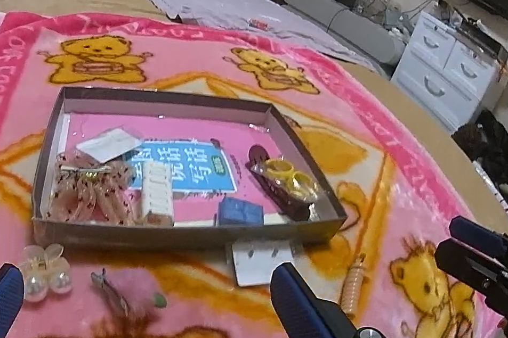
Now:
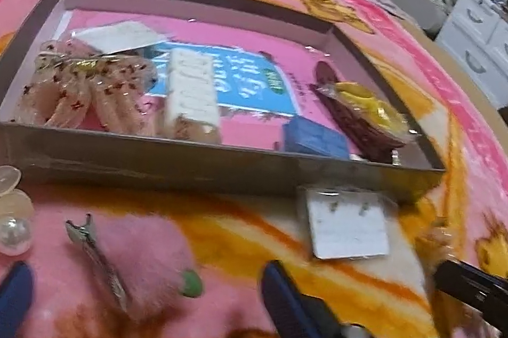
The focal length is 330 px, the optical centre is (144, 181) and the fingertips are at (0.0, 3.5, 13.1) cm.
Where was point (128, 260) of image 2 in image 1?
[127, 291]
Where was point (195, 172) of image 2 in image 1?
[161, 241]
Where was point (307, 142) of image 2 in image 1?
[232, 215]
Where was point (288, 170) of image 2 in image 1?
[219, 234]
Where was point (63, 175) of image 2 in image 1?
[85, 246]
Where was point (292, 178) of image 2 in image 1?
[223, 238]
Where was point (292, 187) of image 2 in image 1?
[223, 243]
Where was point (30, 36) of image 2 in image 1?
[48, 148]
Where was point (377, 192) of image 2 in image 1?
[287, 240]
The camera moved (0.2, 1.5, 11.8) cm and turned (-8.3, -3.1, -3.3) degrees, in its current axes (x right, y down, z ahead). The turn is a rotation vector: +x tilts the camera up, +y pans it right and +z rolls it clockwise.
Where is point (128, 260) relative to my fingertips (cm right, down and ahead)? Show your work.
Match in image 1: (127, 291)
Lens distortion: too large to triangulate
Depth ≈ 10.8 cm
Right of the camera = (x - centre x) × depth / focal length = (128 - 144) × 10.8 / 330 = -0.5 cm
Down from the camera = (y - centre y) × depth / focal length = (260 - 181) × 10.8 / 330 = 2.6 cm
Offset = (right, down, depth) - fingertips = (-0.5, 2.6, 10.8) - (0.0, 3.5, 13.1) = (-0.5, -0.9, -2.3) cm
Between the fingers? maybe
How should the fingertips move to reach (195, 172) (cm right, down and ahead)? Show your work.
Match in image 1: (161, 241)
Lens distortion: small
Without the rotation = (161, 241) rotated by (8.3, 3.1, 3.3) degrees = (176, 194)
Shift in y = 194 - 172 = 22 px
Pixels from centre = 194 - 181 = 13 px
Depth = (focal length × move down - pixels from centre × move ahead) / shift = (330 × 1.5 - 13 × 11.8) / 22 = (495 - 153.4) / 22 = 341.6 / 22 = 15.5 cm
Right of the camera = (x - centre x) × depth / focal length = (195 - 144) × 15.5 / 330 = 2.4 cm
Down from the camera = (y - centre y) × depth / focal length = (172 - 181) × 15.5 / 330 = -0.4 cm
Offset = (right, down, depth) - fingertips = (2.4, -0.4, 15.5) - (0.0, 3.5, 13.1) = (2.4, -3.9, 2.4) cm
Between the fingers? no
